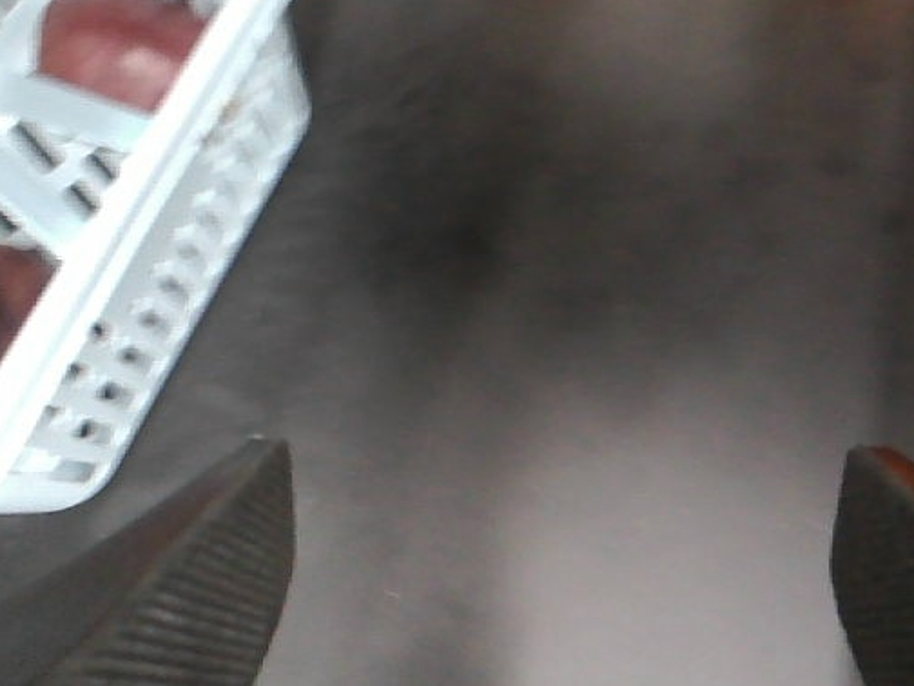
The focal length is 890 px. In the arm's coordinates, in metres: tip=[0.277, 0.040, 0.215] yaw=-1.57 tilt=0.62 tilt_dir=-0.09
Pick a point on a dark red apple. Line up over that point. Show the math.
Dark red apple: pixel (120, 40)
Spot straight below the gripper: (517, 508)
Error right in the image ≈ -0.175 m
Error up in the image ≈ 0.190 m
Image right, in the arm's axes = (cos(yaw), sin(yaw)) = (cos(-1.57), sin(-1.57)) = (0.001, -1.000)
Image up, in the arm's axes = (-sin(yaw), cos(yaw)) = (1.000, 0.001)
Move = error right * image right + error up * image up = -0.175 * (0.001, -1.000) + 0.190 * (1.000, 0.001) = (0.190, 0.175) m
New position = tip + move = (0.277, 0.040) + (0.190, 0.175) = (0.467, 0.215) m
Distance to move = sqrt(0.190^2 + 0.175^2) = 0.258 m
Lined up before moving (within 0.02 m)? 0.258 >= 0.02, so no
